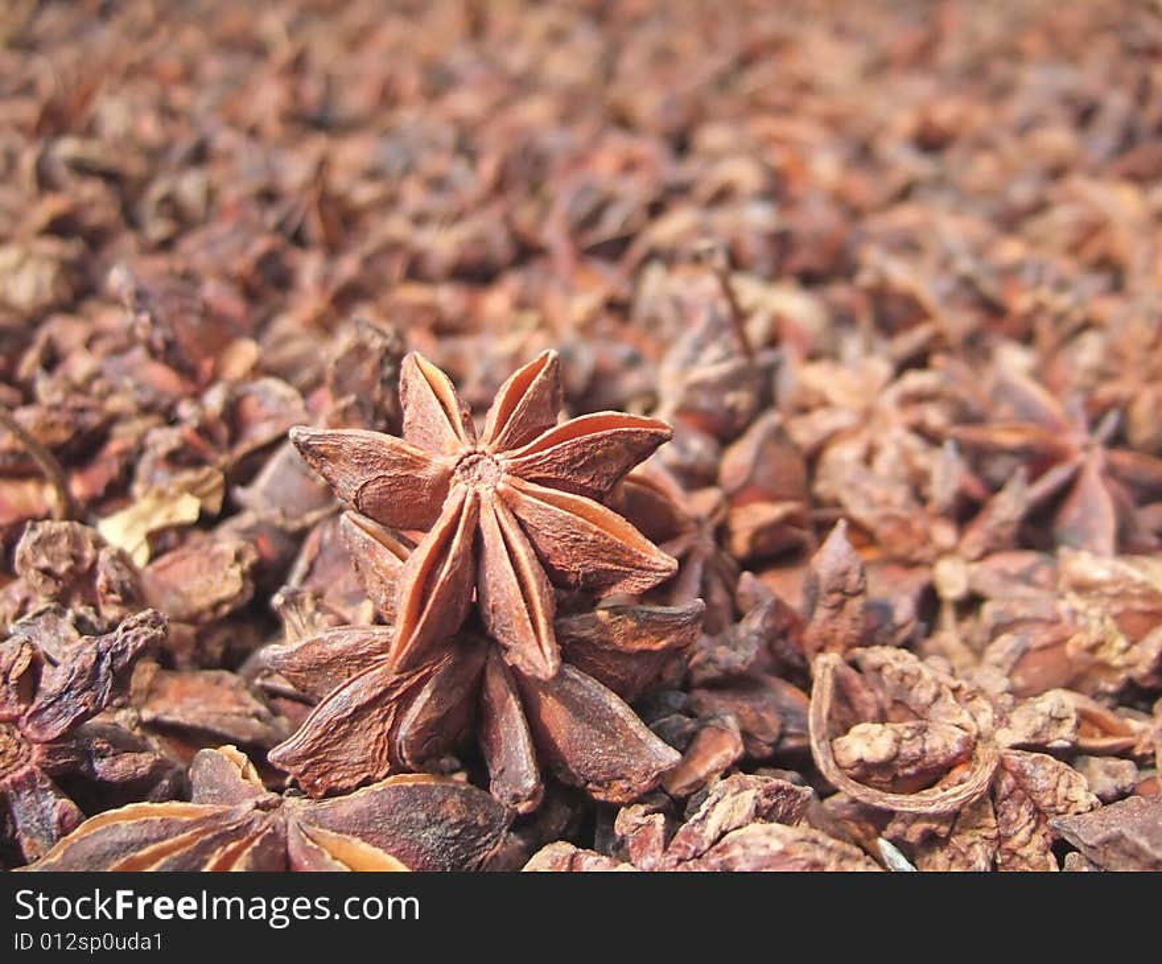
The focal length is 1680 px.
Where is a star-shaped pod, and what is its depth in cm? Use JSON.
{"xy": [289, 829], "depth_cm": 10.6}
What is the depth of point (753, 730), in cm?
11.8
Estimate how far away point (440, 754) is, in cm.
11.2
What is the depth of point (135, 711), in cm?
11.8
